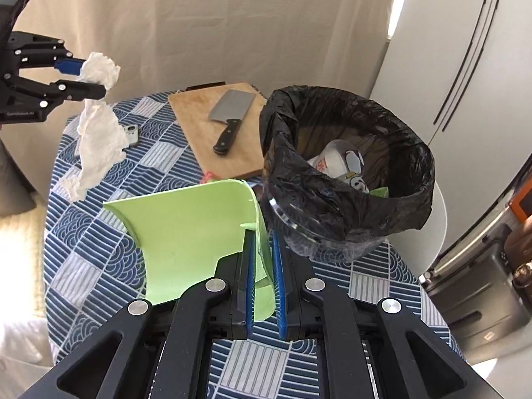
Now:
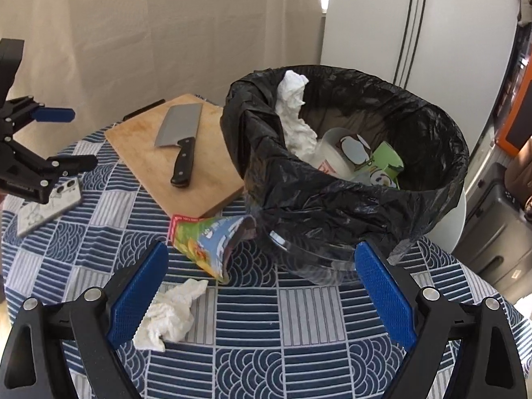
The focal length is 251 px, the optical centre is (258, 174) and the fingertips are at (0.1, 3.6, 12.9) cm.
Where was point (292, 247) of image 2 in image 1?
[282, 213]
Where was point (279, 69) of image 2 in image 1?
[313, 87]
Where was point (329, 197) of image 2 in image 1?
[306, 178]
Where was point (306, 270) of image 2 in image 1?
[291, 238]
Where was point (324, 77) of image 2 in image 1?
[348, 101]
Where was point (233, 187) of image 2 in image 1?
[259, 166]
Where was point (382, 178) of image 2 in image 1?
[359, 183]
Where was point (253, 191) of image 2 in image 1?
[266, 168]
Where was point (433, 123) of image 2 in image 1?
[420, 158]
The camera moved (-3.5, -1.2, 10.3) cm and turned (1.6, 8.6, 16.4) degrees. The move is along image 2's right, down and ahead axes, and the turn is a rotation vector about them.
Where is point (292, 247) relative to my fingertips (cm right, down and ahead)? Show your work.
Match in image 1: (282, 213)
Lens distortion: small
Without the rotation = (282, 213) rotated by (-1.6, -8.6, -16.4) degrees = (256, 217)
Parallax in x = 256 - 292 = -36 px
Pixels from centre = 256 - 258 = -2 px
Depth = (focal length * move right - pixels from centre * move ahead) / parallax = (251 * (-3.5) - (-2) * 10.3) / (-36) = (-878.5 - (-20.6)) / (-36) = -857.9 / (-36) = 23.8 cm
Right of the camera ≈ 3.4 cm
Down from the camera ≈ 7.2 cm
From the fingertips = (right, down, depth) - fingertips = (3.4, 7.2, 23.8) - (0.1, 3.6, 12.9) = (3.3, 3.6, 10.9) cm
Between the fingers? no
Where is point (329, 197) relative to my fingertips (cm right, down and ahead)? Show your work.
Match in image 1: (306, 178)
Lens distortion: small
Without the rotation = (306, 178) rotated by (-1.6, -8.6, -16.4) degrees = (268, 177)
Parallax in x = 268 - 329 = -61 px
Pixels from centre = 268 - 258 = 10 px
Depth = (focal length * move right - pixels from centre * move ahead) / parallax = (251 * (-3.5) - 10 * 10.3) / (-61) = (-878.5 - 103) / (-61) = -981.5 / (-61) = 16.1 cm
Right of the camera ≈ 4.7 cm
Down from the camera ≈ 1.6 cm
From the fingertips = (right, down, depth) - fingertips = (4.7, 1.6, 16.1) - (0.1, 3.6, 12.9) = (4.6, -2.0, 3.2) cm
Between the fingers? no
